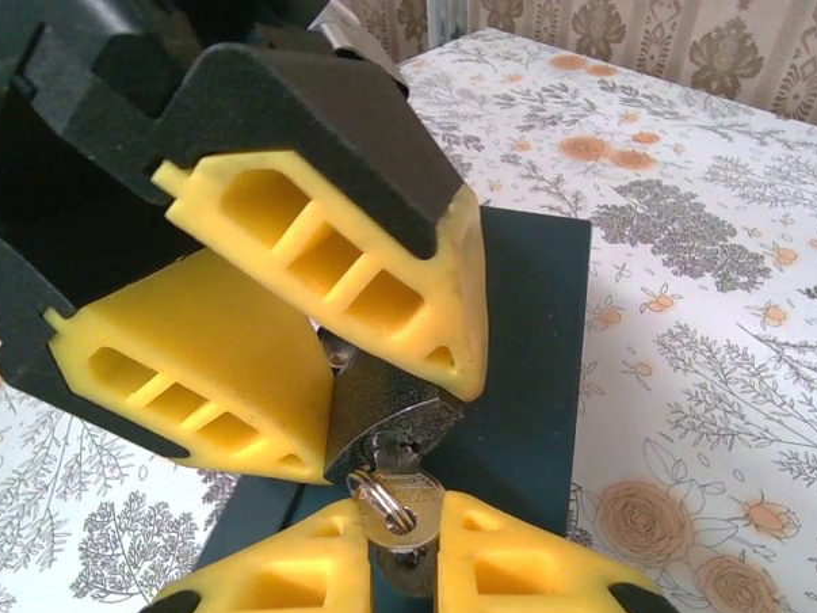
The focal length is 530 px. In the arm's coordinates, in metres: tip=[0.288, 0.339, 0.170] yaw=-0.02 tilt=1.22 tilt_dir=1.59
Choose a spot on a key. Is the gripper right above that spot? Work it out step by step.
Key: at (403, 524)
Where the gripper would land: below the picture
Error right in the picture ~ 0.001 m
Error up in the picture ~ -0.003 m
Picture right, in the arm's axes = (cos(yaw), sin(yaw)) = (cos(-0.02), sin(-0.02)) = (1.000, -0.020)
Picture up, in the arm's axes = (-sin(yaw), cos(yaw)) = (0.020, 1.000)
Move = error right * picture right + error up * picture up = 0.001 * (1.000, -0.020) + (-0.003) * (0.020, 1.000) = (0.001, -0.003) m
Goal = tip + move = (0.288, 0.339) + (0.001, -0.003) = (0.289, 0.336) m
Length of the move = sqrt(0.001**2 + (-0.003)**2) = 0.003 m
Lined up (within 0.02 m)? 0.003 < 0.02, so yes
